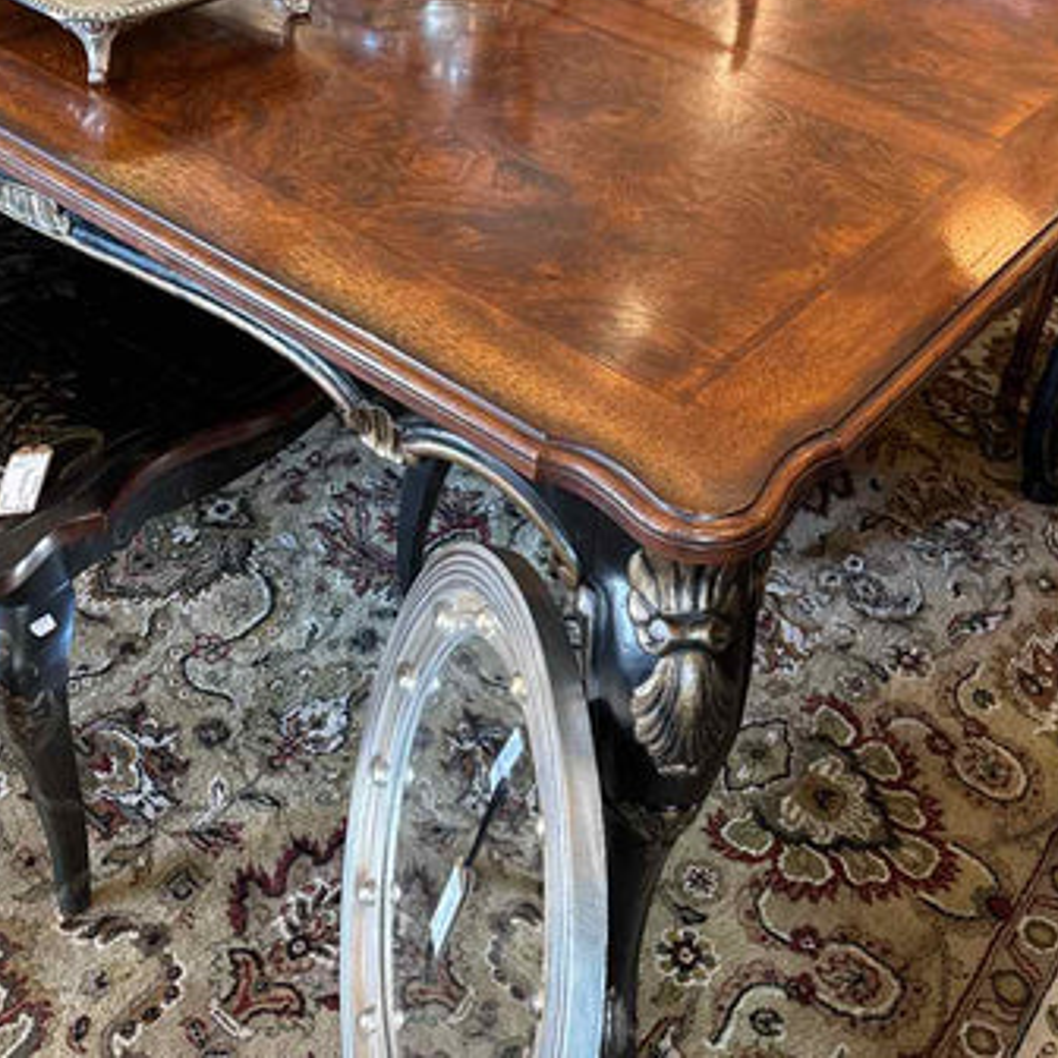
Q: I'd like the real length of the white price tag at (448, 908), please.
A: ~0.08 m
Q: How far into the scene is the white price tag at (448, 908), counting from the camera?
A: ~1.84 m
